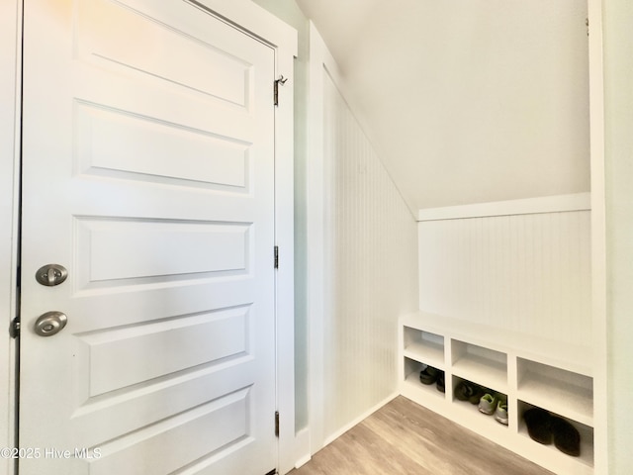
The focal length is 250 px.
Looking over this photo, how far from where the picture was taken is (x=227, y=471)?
103 centimetres

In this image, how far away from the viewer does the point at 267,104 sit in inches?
45.2

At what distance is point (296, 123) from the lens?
1272 millimetres

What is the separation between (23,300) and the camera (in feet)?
2.20

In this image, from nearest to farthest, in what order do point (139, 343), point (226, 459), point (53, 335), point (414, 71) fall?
point (53, 335), point (139, 343), point (226, 459), point (414, 71)

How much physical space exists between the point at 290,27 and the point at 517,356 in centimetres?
210

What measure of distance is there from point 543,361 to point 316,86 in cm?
187

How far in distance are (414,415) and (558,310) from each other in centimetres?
109

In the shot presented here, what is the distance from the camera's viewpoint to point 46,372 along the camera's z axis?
700mm

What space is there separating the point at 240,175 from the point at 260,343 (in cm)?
76

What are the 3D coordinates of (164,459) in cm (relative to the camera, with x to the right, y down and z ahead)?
(-55, 80, 89)

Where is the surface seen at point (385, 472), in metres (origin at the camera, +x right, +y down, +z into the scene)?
(0.33, 1.14, 1.19)

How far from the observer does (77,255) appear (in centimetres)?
75

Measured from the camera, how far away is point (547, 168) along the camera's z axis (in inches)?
52.9

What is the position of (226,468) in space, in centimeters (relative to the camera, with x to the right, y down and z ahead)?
(-38, 96, 102)

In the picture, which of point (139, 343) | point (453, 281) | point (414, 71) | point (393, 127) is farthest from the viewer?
point (453, 281)

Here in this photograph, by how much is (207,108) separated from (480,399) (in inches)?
86.9

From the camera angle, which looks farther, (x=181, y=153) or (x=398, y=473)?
(x=398, y=473)

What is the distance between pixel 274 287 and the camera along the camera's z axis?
1.17 m

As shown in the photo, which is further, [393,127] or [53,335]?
[393,127]

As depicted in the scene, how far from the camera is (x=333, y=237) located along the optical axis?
4.67 feet

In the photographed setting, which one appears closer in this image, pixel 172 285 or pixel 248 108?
pixel 172 285

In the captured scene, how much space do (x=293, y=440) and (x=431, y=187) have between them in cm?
179
